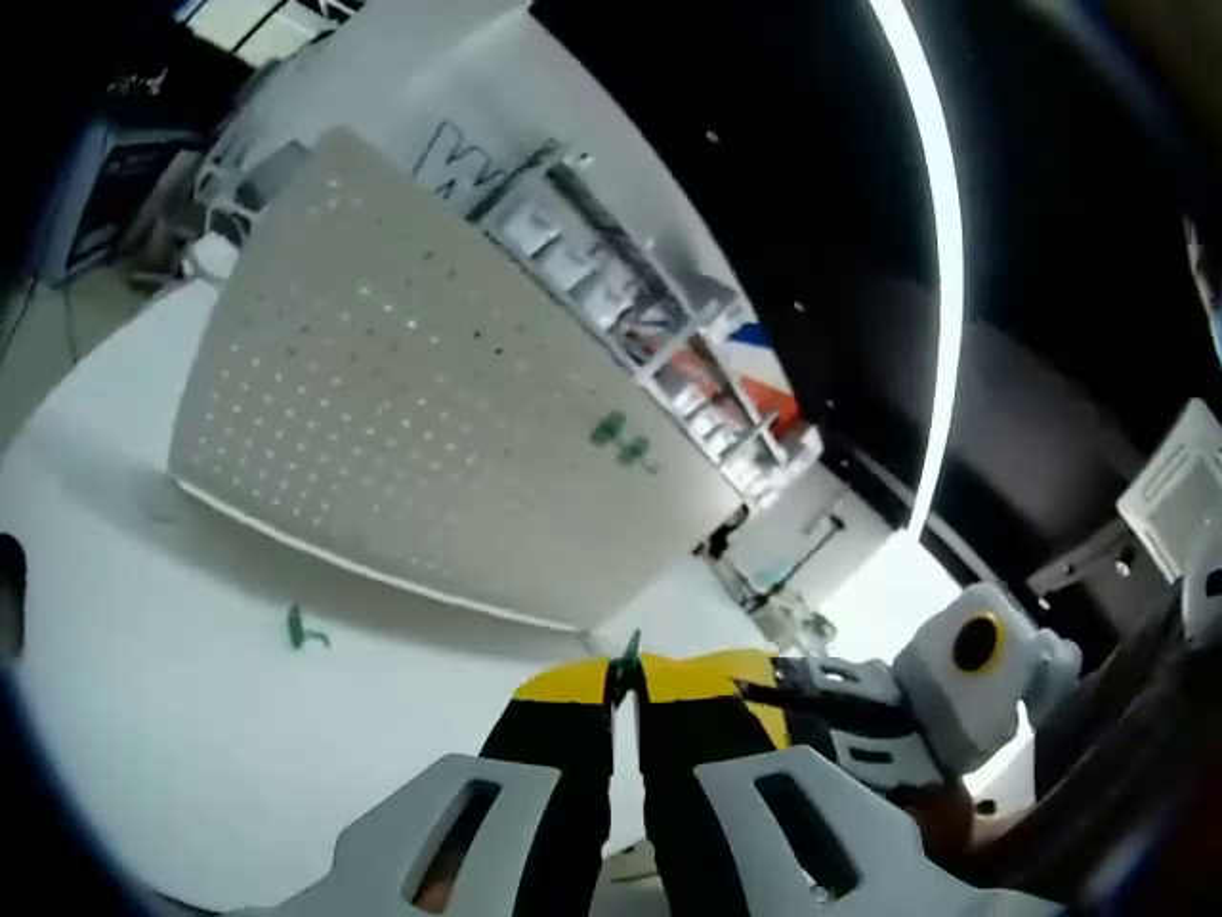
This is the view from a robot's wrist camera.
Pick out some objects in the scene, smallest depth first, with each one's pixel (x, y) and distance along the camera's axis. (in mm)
1. white pegboard: [375, 388]; 298 mm
2. metal storage rack: [552, 180]; 2086 mm

